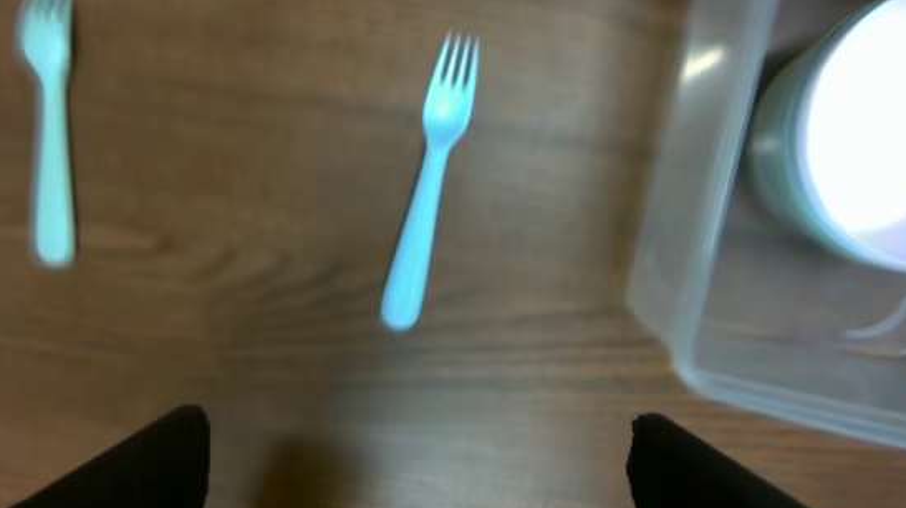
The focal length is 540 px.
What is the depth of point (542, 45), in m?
0.292
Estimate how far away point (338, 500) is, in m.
0.318
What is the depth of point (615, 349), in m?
0.306
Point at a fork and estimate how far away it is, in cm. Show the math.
Location: (453, 83)
Opposite edges: (400, 330), (463, 36)
Apparent size = sqrt((463 - 400)^2 + (330 - 36)^2) = 301 px
Real size: about 16.7 cm
Distance = focal length * real size / apparent size = 540 * 16.7 / 301 = 30.0 cm
